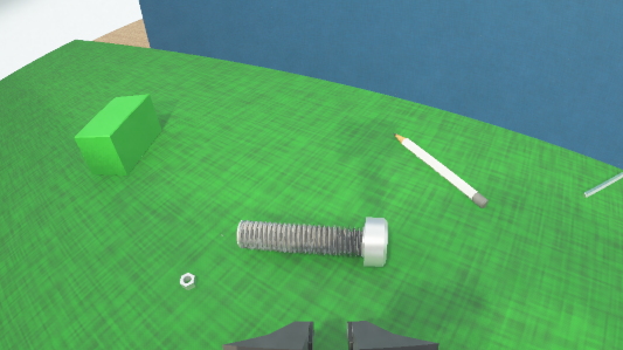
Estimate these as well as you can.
[request] left/right + up/down from the gripper's centerline to the pencil located at (444, 172)
Options: 9 centimeters to the left, 5 centimeters down | 9 centimeters to the left, 5 centimeters up | 9 centimeters to the right, 5 centimeters down | 9 centimeters to the right, 5 centimeters up
[reply] 9 centimeters to the right, 5 centimeters up
[request] I want to point straight at the driver bit located at (603, 185). In my camera view, up or down?
Options: down | up
[reply] up
[request] How far are the fingers' ends from the nut located at (186, 279)?
Options: 12 centimeters | 8 centimeters
[reply] 12 centimeters
[request] If I wanted my jaws lined up with the block located at (119, 135), how far would I slide sideways?
Options: 20 centimeters to the right | 20 centimeters to the left
[reply] 20 centimeters to the left
[request] What's the fingertip-to-target distance if the target is the spot at (406, 125)?
Options: 17 centimeters | 25 centimeters
[reply] 25 centimeters
[request] How far forward until the jaws are level with the driver bit located at (603, 185)?
Options: 6 centimeters | 12 centimeters | 3 centimeters | 24 centimeters
[reply] 12 centimeters
[request] Tell me whether the spot at (12, 300) or the bolt located at (317, 239) is closer to the end effector's fingertips.
Options: the bolt located at (317, 239) | the spot at (12, 300)
[reply] the bolt located at (317, 239)
